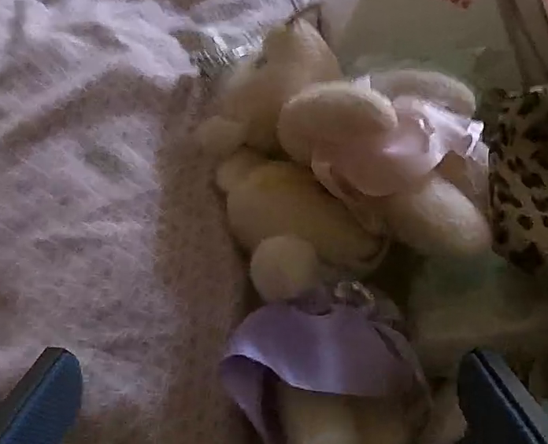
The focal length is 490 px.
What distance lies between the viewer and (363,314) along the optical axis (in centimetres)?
12.2

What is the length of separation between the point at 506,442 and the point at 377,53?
165 mm

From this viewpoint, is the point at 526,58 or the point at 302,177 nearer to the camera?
the point at 302,177

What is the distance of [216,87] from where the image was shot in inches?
6.67

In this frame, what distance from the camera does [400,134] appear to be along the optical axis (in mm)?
118

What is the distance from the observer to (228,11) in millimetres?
208

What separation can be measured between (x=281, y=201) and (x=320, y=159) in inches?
0.65

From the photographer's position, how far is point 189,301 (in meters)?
0.134

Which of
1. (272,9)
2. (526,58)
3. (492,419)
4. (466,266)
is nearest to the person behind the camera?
(492,419)

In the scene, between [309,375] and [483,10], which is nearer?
[309,375]

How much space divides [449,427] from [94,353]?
107mm

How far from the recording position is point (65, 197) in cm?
13.8

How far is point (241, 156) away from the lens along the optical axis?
0.475 feet

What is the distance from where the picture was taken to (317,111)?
0.122 metres

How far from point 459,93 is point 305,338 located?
0.091m

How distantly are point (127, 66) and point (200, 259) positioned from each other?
0.079 metres

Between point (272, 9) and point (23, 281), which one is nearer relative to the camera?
point (23, 281)

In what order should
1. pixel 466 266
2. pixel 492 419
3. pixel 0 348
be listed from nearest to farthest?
pixel 492 419 → pixel 0 348 → pixel 466 266

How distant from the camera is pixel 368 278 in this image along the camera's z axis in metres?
0.135

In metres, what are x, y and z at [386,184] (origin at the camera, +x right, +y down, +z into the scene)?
(0.027, -0.009, 0.116)

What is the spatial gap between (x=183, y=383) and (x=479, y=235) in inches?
3.41

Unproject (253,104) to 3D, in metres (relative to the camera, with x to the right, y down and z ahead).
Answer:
(-0.006, -0.035, 0.143)

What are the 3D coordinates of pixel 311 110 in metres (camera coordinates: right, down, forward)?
(0.010, -0.029, 0.123)
